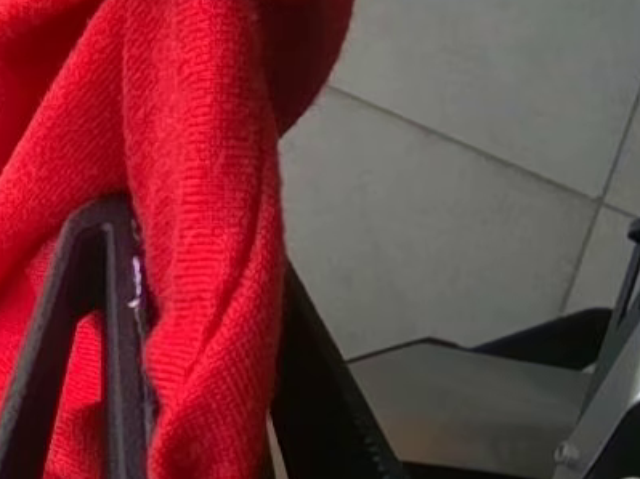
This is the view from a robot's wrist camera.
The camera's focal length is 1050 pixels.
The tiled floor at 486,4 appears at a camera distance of 114 cm.
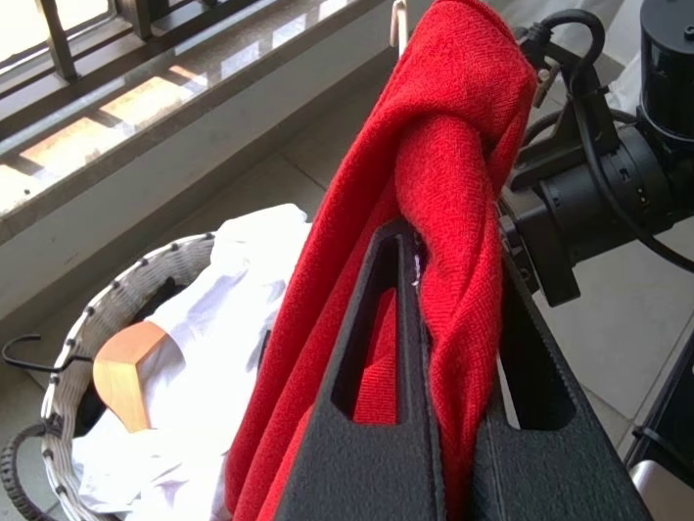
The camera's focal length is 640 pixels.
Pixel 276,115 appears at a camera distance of 124 cm.
